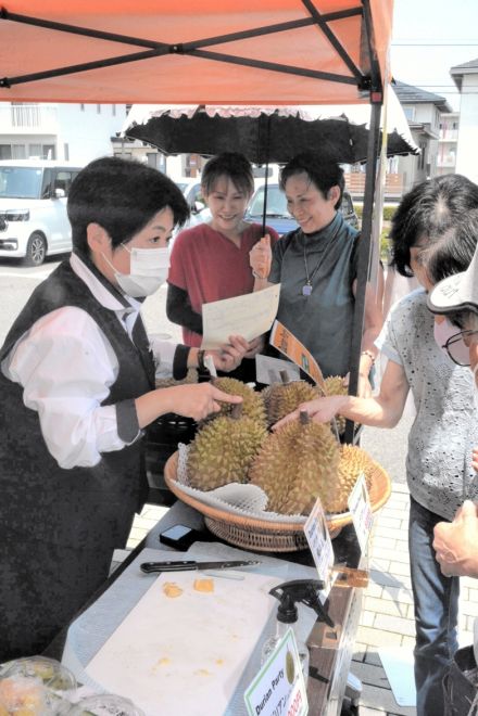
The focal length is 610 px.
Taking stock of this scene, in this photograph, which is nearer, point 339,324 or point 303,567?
point 303,567

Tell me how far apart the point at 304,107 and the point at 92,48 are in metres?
1.02

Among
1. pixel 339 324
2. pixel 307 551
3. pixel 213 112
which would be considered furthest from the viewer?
pixel 213 112

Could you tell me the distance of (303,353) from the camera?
169 cm

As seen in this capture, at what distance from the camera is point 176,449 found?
5.75 ft

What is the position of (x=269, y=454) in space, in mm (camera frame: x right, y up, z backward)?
(66, -206, -1313)

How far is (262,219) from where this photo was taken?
2.72 metres

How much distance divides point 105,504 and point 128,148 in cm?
190

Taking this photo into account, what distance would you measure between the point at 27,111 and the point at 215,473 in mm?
1848

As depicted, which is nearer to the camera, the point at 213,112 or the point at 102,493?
the point at 102,493

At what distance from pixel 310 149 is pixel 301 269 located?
3.34ft

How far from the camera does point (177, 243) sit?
2.44 metres

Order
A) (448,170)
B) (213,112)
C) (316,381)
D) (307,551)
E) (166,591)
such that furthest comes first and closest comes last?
1. (448,170)
2. (213,112)
3. (316,381)
4. (307,551)
5. (166,591)

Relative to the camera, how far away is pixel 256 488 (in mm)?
1242

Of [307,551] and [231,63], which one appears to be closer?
[307,551]

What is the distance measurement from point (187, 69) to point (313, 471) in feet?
4.91

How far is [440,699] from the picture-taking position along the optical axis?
1.66 m

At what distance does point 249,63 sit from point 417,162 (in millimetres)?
3304

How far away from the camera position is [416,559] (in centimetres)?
170

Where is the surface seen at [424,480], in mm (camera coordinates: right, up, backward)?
(499, -329, -1654)

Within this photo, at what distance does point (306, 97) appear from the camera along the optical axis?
2.25 m

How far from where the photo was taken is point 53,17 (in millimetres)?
1738

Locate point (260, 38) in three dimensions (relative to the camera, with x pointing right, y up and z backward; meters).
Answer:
(0.06, 0.95, -1.82)
